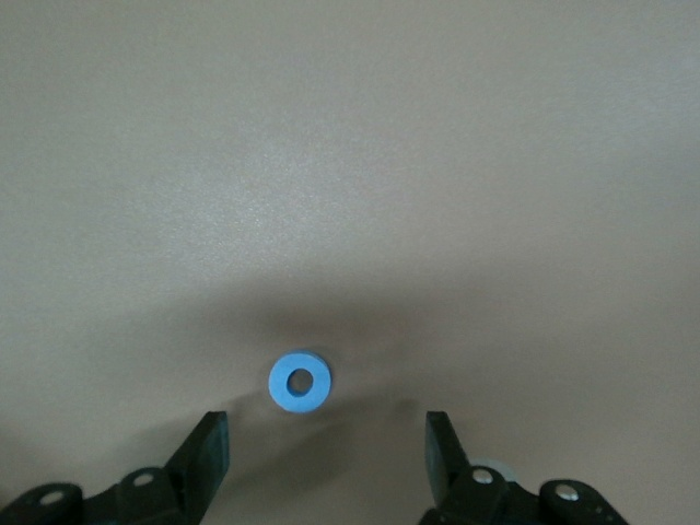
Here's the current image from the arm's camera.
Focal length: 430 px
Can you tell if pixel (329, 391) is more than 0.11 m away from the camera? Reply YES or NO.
YES.

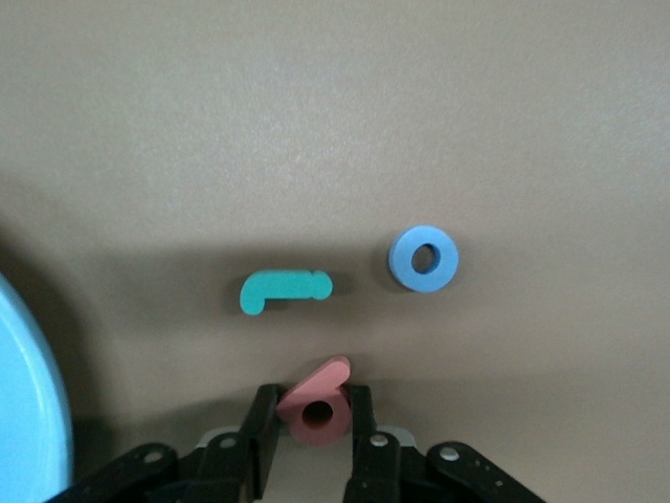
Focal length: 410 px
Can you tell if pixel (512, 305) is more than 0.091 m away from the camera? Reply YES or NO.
YES.

